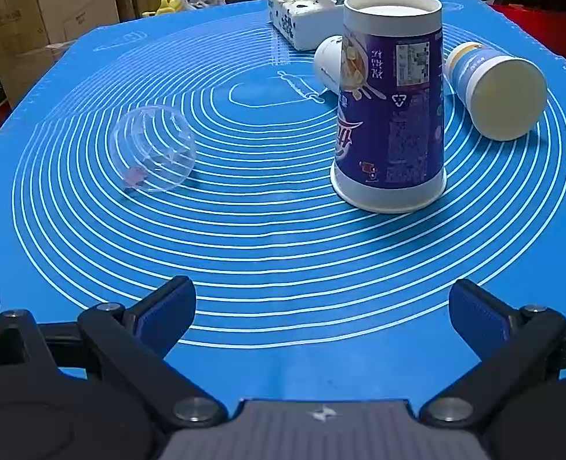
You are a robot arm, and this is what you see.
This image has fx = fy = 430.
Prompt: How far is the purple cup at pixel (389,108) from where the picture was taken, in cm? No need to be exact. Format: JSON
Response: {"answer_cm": 22}

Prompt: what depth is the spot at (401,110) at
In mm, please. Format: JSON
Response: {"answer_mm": 223}

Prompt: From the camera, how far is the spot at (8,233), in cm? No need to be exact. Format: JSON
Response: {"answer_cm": 30}

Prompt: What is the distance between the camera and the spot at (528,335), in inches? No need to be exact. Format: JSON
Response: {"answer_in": 3}

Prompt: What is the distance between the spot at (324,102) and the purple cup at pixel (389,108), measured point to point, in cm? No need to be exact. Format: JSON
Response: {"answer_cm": 16}

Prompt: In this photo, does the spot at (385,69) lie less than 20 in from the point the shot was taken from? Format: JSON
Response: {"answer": true}

